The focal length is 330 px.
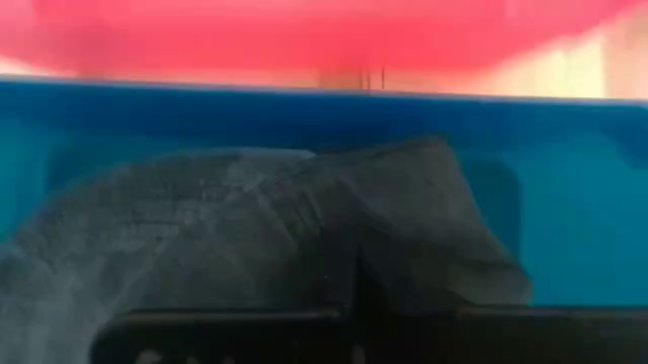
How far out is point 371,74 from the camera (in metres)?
0.15

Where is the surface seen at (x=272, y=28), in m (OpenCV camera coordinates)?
(-0.023, -0.074, 0.155)

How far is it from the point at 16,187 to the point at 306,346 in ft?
0.63

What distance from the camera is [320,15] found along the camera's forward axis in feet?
0.51

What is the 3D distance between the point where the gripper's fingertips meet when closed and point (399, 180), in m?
0.03

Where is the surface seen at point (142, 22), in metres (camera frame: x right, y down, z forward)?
(-0.088, -0.079, 0.159)

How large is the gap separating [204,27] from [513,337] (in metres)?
0.17

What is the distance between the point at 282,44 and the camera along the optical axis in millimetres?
155

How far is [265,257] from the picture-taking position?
0.360ft

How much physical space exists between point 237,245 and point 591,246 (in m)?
0.16

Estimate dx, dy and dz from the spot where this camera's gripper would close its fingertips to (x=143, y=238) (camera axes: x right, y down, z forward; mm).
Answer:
(-75, 1, 9)

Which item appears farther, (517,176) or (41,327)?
(517,176)

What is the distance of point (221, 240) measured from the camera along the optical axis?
11.2cm

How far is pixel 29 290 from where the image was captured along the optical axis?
12.5 cm

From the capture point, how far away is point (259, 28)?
0.15m

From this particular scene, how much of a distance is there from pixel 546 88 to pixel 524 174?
4.2 cm

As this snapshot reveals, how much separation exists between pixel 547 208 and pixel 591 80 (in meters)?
0.06

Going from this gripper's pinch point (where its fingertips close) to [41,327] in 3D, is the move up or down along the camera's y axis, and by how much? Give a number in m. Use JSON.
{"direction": "down", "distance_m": 0.036}

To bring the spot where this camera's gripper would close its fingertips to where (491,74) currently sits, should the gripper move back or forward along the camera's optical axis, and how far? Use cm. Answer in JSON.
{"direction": "forward", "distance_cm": 4.2}

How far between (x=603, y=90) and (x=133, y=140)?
0.23 meters

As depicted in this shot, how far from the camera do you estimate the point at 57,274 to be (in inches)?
4.82

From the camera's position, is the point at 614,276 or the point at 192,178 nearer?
the point at 192,178

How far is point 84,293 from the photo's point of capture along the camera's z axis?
4.71 inches

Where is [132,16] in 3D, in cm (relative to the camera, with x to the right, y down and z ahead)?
(-9.3, -8.2, 15.9)

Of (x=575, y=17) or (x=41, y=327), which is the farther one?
(x=575, y=17)
